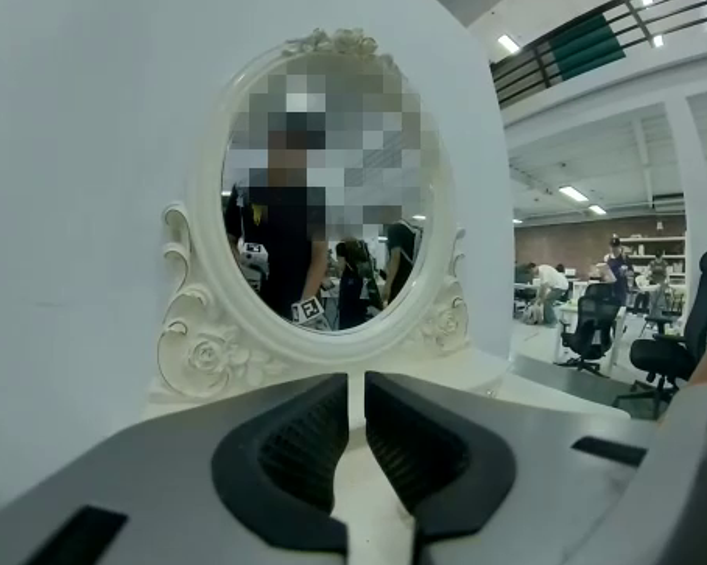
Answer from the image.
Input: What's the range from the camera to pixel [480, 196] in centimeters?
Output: 64.2
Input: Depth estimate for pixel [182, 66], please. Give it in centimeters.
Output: 25.9
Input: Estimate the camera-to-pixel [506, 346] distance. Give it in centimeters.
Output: 78.4
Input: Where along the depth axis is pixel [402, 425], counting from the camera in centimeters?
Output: 8.2
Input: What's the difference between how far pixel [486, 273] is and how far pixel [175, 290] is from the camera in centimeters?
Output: 36.0
